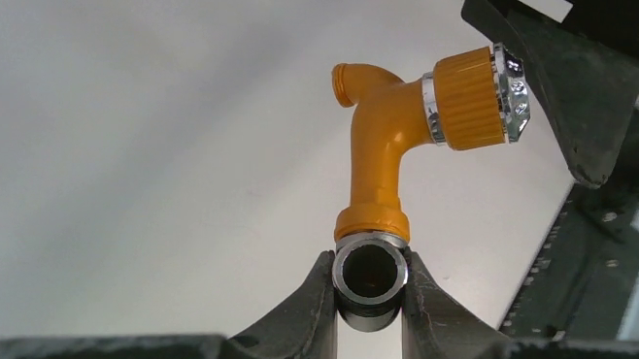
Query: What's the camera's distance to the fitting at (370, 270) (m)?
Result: ~0.127 m
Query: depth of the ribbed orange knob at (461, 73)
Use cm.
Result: ~15.8 cm
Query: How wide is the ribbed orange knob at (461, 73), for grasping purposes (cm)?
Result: ~2.1 cm
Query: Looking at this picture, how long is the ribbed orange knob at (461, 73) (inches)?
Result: ~1.5 in
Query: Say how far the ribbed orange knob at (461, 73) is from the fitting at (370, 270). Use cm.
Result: ~8.4 cm
